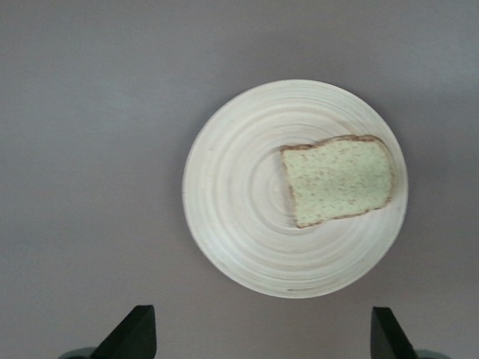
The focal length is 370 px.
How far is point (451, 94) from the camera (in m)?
0.517
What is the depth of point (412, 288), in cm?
58.1
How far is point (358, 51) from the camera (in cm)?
49.9
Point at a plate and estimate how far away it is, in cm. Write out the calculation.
Position in the image: (236, 193)
Edges: (182, 189), (407, 189)
Apparent size = 407 - 182 = 225 px
True size ≈ 30.5 cm
Depth = focal length * true size / apparent size = 370 * 30.5 / 225 = 50.2 cm
